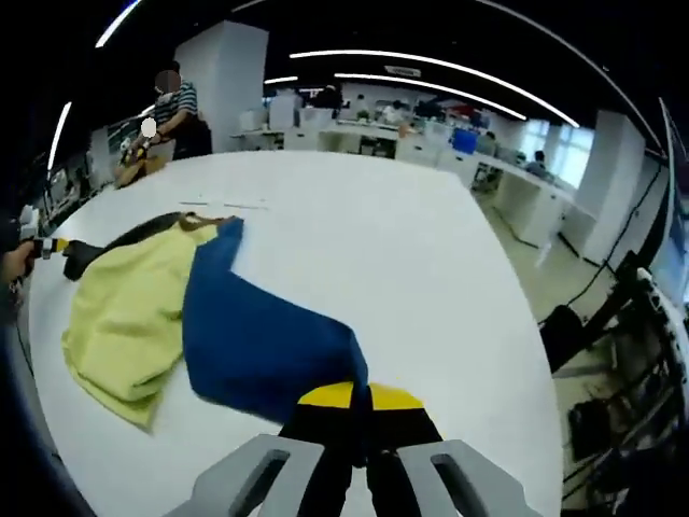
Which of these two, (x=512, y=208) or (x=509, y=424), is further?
(x=512, y=208)

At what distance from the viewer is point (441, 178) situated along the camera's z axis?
70.3 centimetres

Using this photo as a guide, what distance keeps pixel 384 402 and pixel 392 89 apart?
6379 mm

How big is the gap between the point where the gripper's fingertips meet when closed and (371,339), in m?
0.077

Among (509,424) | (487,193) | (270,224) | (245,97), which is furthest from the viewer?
(487,193)

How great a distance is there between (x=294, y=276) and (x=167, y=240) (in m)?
0.265

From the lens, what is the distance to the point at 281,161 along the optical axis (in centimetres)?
71.3

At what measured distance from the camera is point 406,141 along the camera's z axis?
5.971ft

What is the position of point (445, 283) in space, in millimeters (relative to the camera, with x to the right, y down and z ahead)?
(114, 8, 275)

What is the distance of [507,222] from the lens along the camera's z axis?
2.412 metres

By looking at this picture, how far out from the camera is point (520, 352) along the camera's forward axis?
195 mm

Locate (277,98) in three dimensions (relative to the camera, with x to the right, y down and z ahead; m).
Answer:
(-0.811, -1.849, 1.717)

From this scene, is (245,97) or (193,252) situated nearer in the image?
(193,252)

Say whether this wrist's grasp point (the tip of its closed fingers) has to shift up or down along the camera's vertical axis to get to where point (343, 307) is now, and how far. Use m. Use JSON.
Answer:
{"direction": "up", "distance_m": 0.025}

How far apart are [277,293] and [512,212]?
3.011 metres

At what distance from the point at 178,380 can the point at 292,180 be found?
0.520 meters

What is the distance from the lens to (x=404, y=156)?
1903 mm

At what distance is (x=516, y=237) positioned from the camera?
86.49 inches

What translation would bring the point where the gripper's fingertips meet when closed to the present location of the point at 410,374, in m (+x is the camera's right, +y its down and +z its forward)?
(0.036, 0.027, 0.051)

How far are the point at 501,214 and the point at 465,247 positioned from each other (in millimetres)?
3015

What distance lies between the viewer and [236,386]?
140 millimetres

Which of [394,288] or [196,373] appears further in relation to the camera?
[394,288]

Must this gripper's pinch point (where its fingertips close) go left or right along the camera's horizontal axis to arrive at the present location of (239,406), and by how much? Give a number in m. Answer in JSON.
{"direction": "left", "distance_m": 0.101}

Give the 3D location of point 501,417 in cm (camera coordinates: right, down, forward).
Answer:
(12.8, 12.3, 14.2)

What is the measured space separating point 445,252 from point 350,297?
17.9 centimetres

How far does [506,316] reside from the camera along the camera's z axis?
237 mm

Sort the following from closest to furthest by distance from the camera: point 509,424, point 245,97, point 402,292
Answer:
point 509,424
point 402,292
point 245,97
